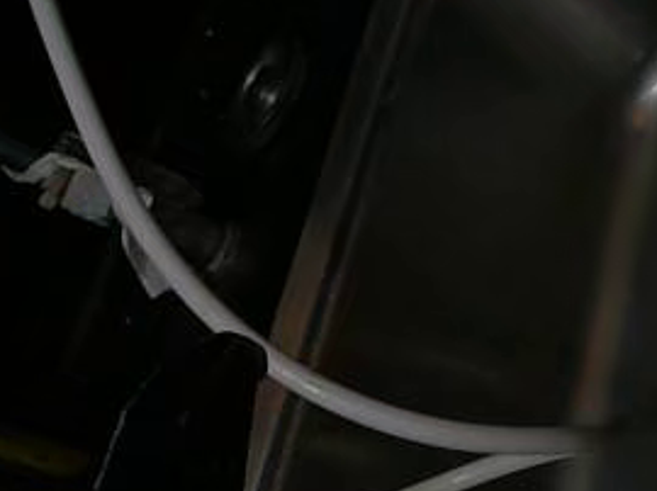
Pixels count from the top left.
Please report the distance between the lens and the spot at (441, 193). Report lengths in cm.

54.1

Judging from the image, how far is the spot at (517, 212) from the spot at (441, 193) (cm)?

5.3

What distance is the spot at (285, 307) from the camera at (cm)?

49.1

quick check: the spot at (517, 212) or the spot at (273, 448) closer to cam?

spot at (273, 448)

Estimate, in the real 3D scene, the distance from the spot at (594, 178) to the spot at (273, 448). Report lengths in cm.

26.8

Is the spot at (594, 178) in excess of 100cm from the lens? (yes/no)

No.

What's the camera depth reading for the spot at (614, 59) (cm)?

59.7

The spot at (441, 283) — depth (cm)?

53.3

